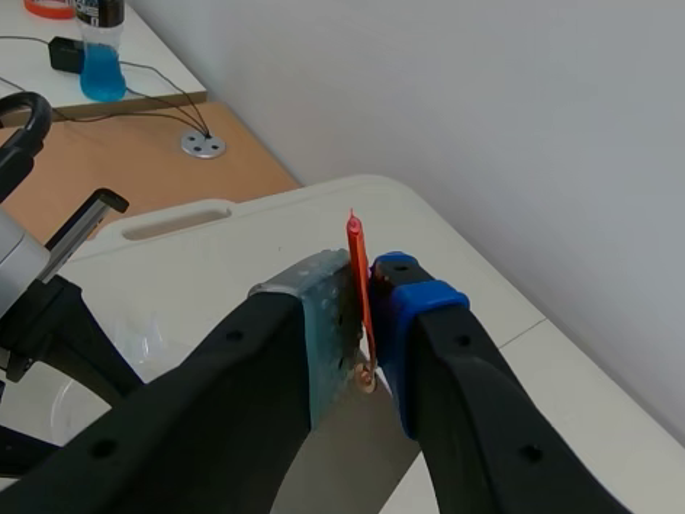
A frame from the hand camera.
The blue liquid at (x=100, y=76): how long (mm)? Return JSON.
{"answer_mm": 93}
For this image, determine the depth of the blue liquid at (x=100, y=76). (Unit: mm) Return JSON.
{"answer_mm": 952}
